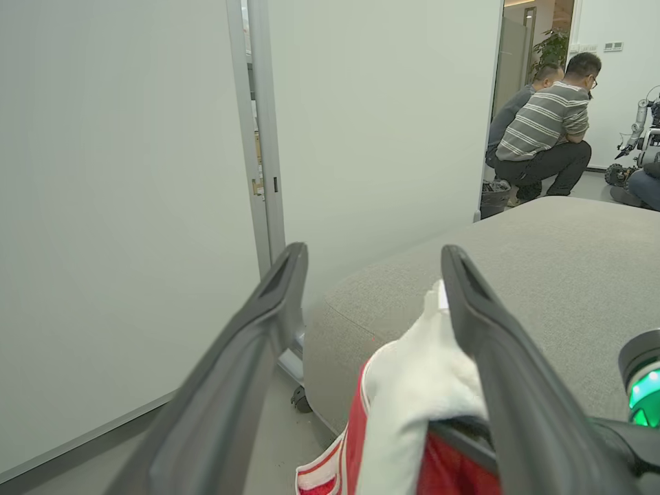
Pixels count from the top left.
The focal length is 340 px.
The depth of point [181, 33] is 22.7 inches.
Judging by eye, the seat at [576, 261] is 23.8 inches from the camera.
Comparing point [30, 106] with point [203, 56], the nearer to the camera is point [30, 106].
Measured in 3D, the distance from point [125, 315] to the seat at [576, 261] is 33.9 inches.
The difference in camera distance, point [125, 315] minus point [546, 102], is -36.6 inches.
